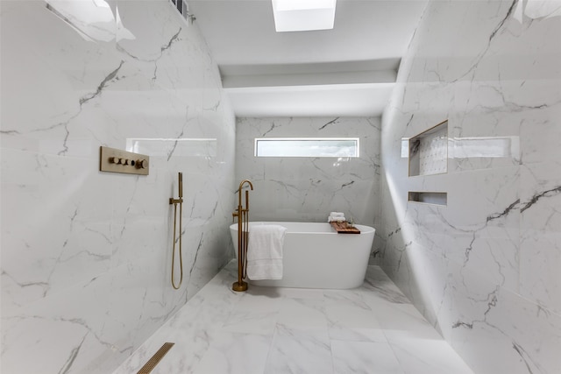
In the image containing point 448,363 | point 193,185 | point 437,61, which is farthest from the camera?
point 193,185

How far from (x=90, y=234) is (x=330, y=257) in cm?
204

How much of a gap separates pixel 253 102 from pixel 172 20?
5.04ft

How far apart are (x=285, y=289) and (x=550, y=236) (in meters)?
2.12

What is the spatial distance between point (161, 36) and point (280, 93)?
1.62m

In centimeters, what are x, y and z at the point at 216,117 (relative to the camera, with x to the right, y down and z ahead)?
(-72, -77, 284)

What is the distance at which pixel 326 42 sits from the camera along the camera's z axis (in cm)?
250

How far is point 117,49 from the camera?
54.3 inches

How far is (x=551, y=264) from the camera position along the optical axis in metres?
0.98

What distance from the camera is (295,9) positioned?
2209 millimetres

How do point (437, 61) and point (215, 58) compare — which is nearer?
point (437, 61)

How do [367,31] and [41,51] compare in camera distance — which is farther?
[367,31]

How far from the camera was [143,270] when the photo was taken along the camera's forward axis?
1.63 metres

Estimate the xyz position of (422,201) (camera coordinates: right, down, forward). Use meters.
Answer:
(1.23, 0.12, 2.20)

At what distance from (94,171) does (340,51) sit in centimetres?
244

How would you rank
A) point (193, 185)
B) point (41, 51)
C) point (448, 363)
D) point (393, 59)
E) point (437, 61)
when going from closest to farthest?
point (41, 51) < point (448, 363) < point (437, 61) < point (193, 185) < point (393, 59)

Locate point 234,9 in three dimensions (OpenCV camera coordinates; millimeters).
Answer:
(-390, -1509, 2168)

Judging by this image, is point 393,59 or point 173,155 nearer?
point 173,155

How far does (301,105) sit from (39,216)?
2.98 meters

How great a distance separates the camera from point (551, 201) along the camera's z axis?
99cm

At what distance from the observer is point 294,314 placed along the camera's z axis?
210cm

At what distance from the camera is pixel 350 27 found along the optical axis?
231 cm

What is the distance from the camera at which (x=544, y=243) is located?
1.02m
